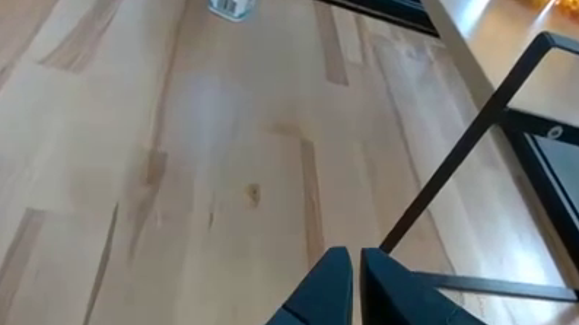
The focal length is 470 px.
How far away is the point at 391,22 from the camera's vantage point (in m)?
0.614

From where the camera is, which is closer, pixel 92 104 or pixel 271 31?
pixel 92 104

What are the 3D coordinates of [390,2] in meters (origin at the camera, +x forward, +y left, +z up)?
(0.613, -0.129, 0.203)

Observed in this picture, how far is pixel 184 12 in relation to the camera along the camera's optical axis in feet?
1.533

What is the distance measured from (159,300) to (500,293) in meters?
0.235

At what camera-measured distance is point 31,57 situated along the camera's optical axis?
355 millimetres

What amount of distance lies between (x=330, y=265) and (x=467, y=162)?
38.1 cm

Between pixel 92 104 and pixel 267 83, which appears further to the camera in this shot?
pixel 267 83

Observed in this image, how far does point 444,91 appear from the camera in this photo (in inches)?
20.75

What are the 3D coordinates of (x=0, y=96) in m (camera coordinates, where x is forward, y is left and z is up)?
(0.320, 0.185, 0.041)

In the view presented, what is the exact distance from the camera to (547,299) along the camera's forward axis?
1.112 ft

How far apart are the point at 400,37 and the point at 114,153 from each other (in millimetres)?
399

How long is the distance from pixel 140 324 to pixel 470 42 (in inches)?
8.78

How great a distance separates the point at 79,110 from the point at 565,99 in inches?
11.72

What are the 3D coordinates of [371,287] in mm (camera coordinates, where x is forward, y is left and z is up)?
(87, -15, -23)

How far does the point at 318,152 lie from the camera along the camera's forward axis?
37.9 cm

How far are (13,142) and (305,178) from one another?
187mm

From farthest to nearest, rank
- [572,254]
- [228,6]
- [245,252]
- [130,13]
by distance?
[228,6] → [130,13] → [572,254] → [245,252]

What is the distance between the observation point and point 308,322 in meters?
0.069

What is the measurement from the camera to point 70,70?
0.358 m

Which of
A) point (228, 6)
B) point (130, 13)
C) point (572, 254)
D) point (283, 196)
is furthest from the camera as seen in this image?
point (228, 6)

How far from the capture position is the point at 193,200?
306 millimetres
